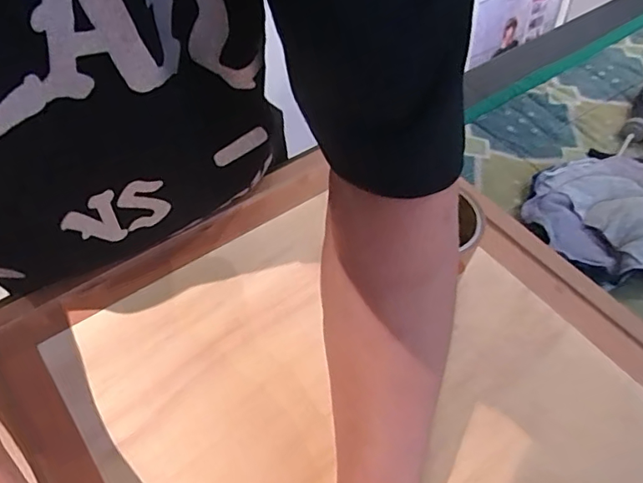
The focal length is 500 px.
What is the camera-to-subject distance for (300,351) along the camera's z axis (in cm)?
38.2

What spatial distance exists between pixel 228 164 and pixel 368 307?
0.16 metres

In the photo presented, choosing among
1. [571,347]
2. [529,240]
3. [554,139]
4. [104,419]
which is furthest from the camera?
[554,139]

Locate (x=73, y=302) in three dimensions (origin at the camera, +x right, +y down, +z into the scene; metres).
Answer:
(-0.207, 0.051, 0.395)

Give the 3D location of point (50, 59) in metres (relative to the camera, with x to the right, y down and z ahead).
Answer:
(-0.118, -0.078, 0.217)

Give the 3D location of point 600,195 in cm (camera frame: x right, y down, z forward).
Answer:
(26.6, -4.0, 51.9)

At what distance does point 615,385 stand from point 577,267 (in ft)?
0.37

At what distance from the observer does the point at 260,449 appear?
0.34m

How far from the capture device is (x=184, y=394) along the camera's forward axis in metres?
0.35

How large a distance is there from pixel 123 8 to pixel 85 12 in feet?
0.05

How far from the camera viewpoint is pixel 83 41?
21.5 centimetres

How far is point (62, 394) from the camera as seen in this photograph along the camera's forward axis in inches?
13.63

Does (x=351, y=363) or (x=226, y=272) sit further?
(x=226, y=272)

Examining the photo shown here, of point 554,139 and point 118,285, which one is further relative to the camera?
point 554,139

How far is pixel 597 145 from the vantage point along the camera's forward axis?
0.57 m

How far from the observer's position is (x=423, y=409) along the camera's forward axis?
0.27 metres

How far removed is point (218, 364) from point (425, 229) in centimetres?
20.3

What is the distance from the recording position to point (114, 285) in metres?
0.41

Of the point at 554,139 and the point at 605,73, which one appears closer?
the point at 554,139

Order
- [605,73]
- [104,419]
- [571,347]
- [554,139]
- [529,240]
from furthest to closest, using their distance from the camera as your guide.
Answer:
1. [605,73]
2. [554,139]
3. [529,240]
4. [571,347]
5. [104,419]

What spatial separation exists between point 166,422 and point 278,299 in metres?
0.13

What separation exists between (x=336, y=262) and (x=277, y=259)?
16.8 cm

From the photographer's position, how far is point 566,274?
0.46 meters
